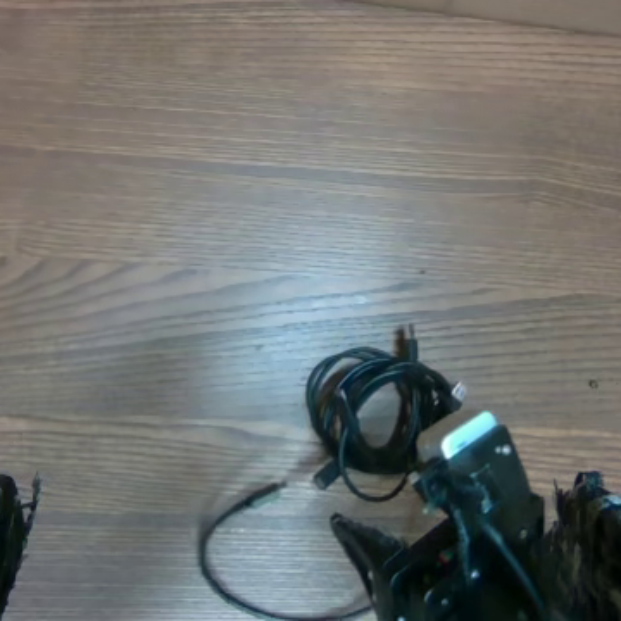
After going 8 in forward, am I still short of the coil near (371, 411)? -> yes
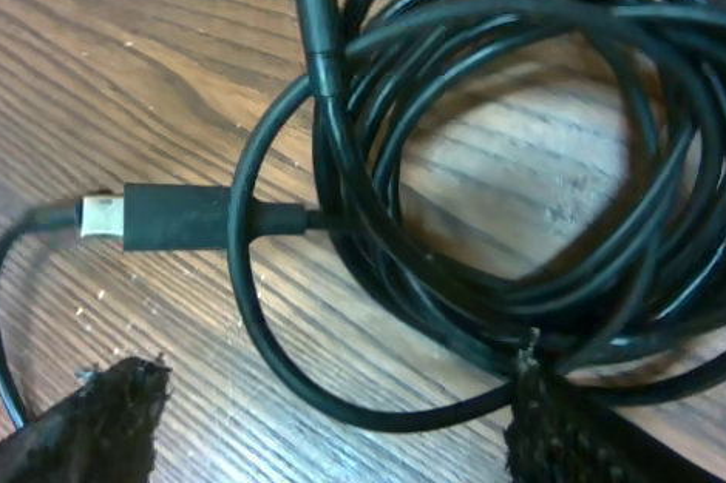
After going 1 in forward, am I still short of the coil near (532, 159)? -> yes
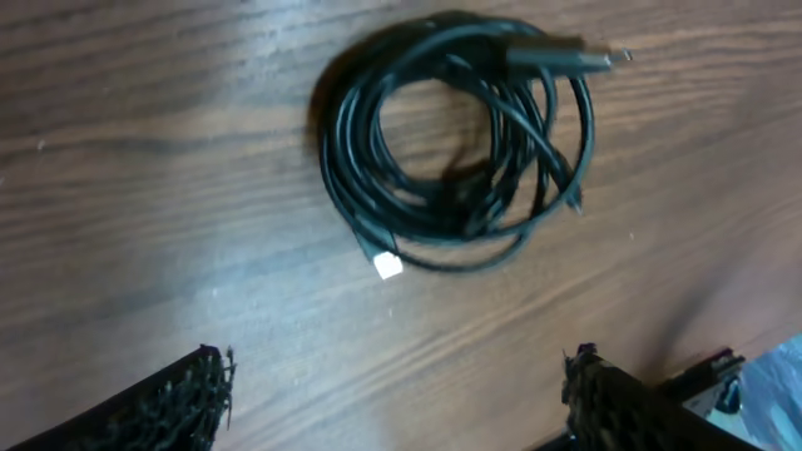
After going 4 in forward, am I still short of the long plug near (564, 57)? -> no
